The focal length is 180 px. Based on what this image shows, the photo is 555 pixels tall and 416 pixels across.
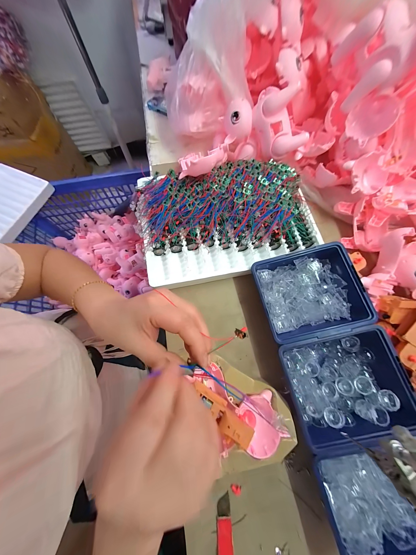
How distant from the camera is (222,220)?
1.175 ft

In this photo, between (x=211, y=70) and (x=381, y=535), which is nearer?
(x=381, y=535)

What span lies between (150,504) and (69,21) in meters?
1.366

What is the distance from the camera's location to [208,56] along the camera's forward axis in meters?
0.337

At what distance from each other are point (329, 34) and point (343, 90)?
0.110 metres

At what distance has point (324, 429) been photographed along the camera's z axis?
0.878ft

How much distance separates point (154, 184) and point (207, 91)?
0.745ft

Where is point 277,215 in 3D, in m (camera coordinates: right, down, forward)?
(0.138, -0.123, 0.353)

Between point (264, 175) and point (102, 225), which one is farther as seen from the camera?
point (102, 225)

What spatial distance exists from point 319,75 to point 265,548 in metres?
0.855

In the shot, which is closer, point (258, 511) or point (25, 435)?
point (25, 435)

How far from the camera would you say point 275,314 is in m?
0.322

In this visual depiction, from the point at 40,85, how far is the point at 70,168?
0.385 metres

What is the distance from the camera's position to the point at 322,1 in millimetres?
316

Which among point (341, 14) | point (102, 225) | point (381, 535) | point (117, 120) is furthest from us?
point (117, 120)

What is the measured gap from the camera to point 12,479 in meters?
0.145

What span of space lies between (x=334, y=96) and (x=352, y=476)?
0.619 meters

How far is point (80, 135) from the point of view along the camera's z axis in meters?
1.203

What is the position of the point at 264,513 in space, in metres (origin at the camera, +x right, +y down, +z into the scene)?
(0.085, 0.351, 0.266)

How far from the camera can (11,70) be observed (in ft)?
2.308

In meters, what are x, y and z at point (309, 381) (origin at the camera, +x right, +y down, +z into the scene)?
(0.173, 0.177, 0.303)

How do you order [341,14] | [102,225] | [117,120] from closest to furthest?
[341,14] < [102,225] < [117,120]

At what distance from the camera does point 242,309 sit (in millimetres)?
363
